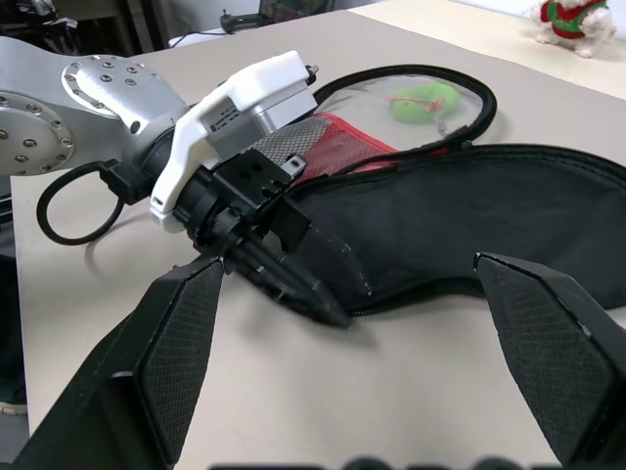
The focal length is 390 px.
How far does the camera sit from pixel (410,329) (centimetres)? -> 21.9 centimetres.
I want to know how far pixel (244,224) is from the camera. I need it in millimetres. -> 205 millimetres.
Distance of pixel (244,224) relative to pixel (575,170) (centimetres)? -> 27.4 centimetres.
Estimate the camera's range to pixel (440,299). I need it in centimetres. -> 23.4 centimetres.
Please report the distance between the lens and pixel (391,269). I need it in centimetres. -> 24.8 centimetres.
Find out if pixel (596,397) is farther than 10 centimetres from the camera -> No.
